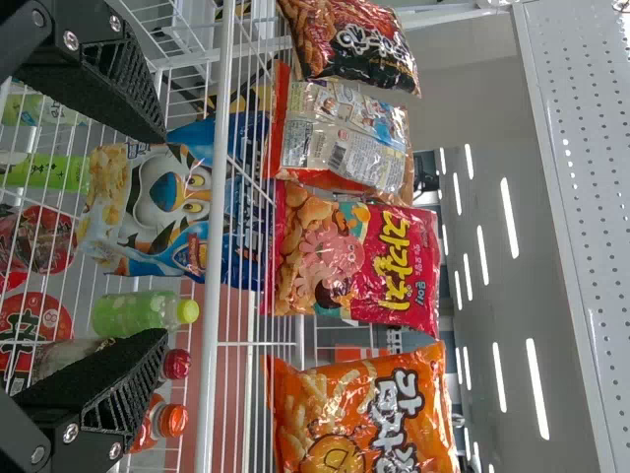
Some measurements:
1. Camera distance of point x=83, y=176? Answer in a sentence.
It's about 536mm away.
2. Estimate how far from the lens point x=427, y=56 is. Tell me briefly.
Roughly 2012mm.
3. Give me the depth of point x=602, y=189. Answer in a sentence.
Point x=602, y=189 sits about 469mm away.
4. Which has the larger distance to the camera, point x=346, y=457 or point x=64, y=403? Answer in a sentence.
I think point x=346, y=457.
5. distance from camera to point x=39, y=174? Tell me briefly.
564mm, roughly.
6. Is the gap between the camera and point x=597, y=219 smaller than 600mm?
yes
